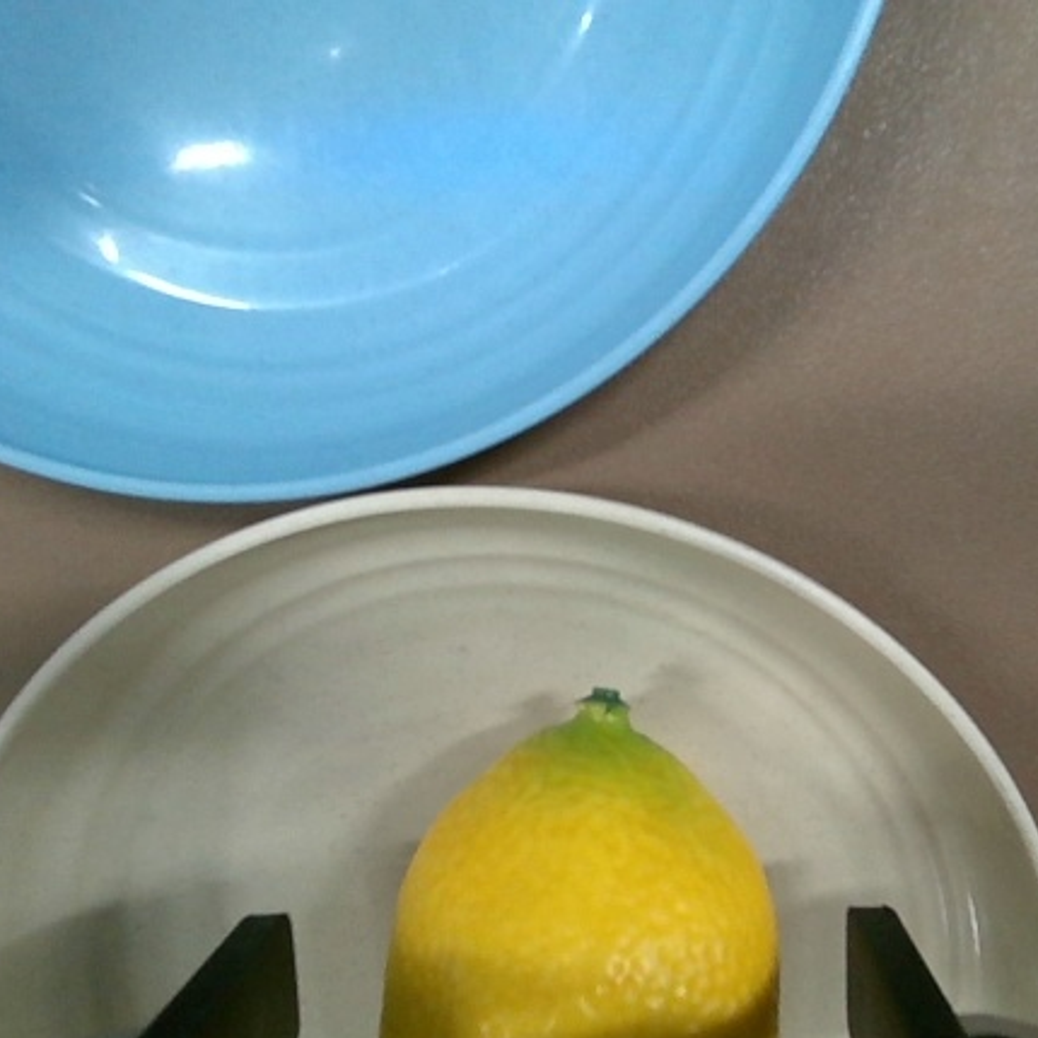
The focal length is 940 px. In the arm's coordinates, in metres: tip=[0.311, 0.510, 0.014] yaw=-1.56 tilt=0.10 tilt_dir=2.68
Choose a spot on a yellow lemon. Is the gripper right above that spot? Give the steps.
Yellow lemon: pixel (582, 954)
Going straight down, the gripper lands at: (574, 923)
Gap right in the picture ≈ 0.006 m
Gap up in the picture ≈ 0.021 m, ignoring height (the point only appears below the landing spot because of the viewpoint)
Picture right, in the arm's axes = (cos(yaw), sin(yaw)) = (cos(-1.56), sin(-1.56)) = (0.011, -1.000)
Picture up, in the arm's axes = (-sin(yaw), cos(yaw)) = (1.000, 0.011)
Move = gap right · picture right + gap up · picture up = 0.006 · (0.011, -1.000) + 0.021 · (1.000, 0.011) = (0.021, -0.006) m
Goal = tip + move = (0.311, 0.510) + (0.021, -0.006) = (0.332, 0.504) m
Distance to move = √(0.021² + (-0.006)²) = 0.022 m
Lined up (within 0.02 m)? 0.022 ≥ 0.02, so no
